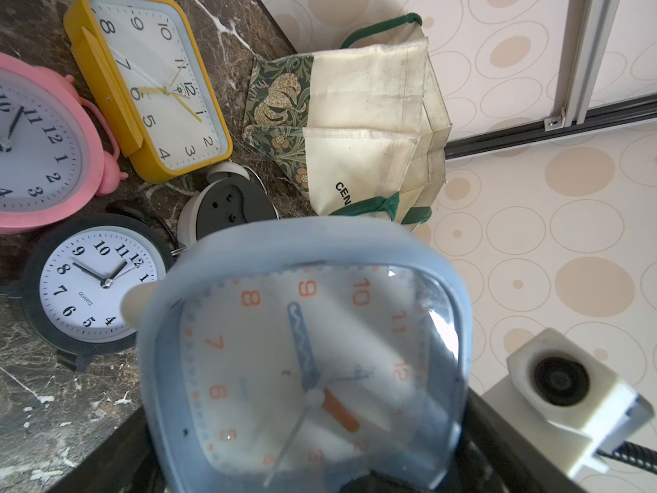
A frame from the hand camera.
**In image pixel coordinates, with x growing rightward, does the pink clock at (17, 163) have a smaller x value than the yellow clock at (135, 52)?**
Yes

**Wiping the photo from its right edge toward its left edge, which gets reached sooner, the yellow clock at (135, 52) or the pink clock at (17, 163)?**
The yellow clock

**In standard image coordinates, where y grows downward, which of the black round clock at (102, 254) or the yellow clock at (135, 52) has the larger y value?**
The black round clock

